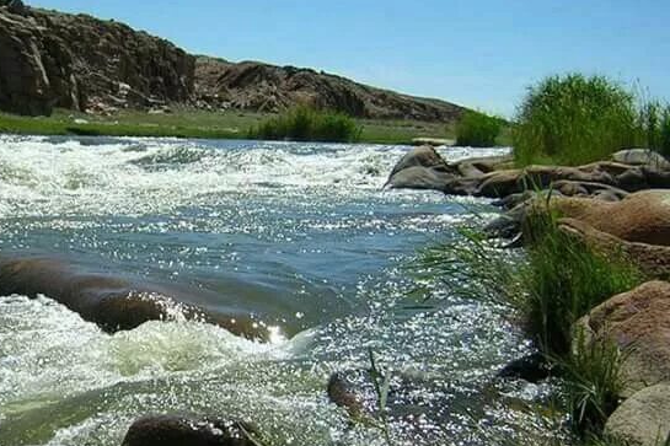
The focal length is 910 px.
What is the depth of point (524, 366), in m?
6.227
